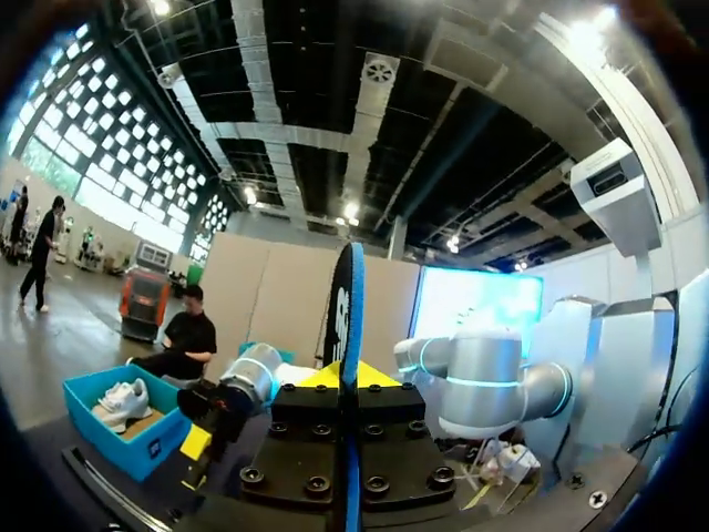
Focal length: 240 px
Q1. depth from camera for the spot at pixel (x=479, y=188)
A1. ~511.3 centimeters

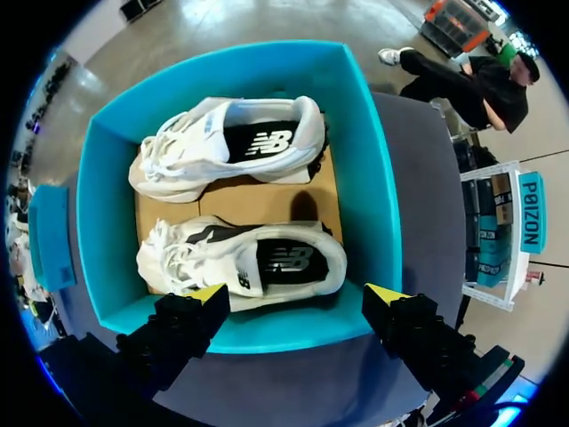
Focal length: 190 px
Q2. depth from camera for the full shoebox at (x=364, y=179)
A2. ~17.9 centimeters

